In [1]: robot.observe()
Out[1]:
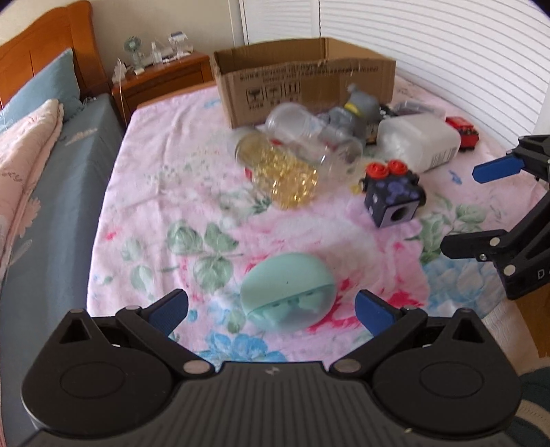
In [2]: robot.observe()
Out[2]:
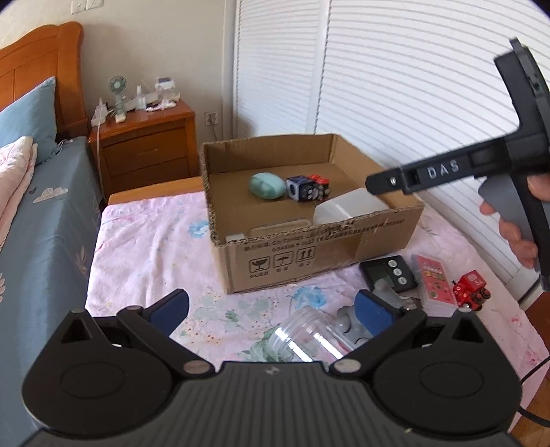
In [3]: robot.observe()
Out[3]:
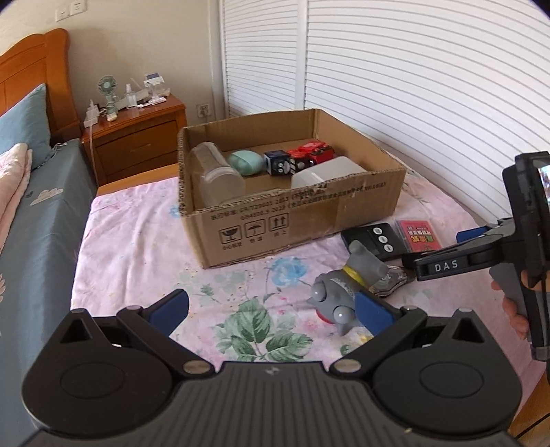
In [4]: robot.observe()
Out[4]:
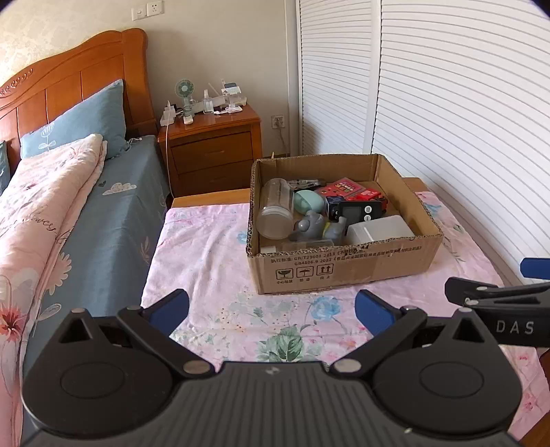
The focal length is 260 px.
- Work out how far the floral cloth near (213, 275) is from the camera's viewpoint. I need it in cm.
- 35.7 centimetres
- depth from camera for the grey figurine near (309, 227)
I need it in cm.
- 33.9 centimetres
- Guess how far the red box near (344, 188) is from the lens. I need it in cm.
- 45.8 centimetres
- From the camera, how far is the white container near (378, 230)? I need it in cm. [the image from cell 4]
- 32.1 centimetres
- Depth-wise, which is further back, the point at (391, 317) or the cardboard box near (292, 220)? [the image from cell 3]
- the cardboard box near (292, 220)
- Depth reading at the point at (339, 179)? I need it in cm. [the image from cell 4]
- 49.2 centimetres
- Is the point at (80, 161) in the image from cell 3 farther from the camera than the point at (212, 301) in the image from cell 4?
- yes
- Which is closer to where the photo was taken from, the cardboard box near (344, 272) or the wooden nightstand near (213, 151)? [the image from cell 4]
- the cardboard box
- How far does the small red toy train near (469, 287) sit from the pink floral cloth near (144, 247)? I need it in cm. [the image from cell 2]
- 42.2 centimetres
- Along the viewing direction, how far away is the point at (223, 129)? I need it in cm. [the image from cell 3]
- 40.5 centimetres
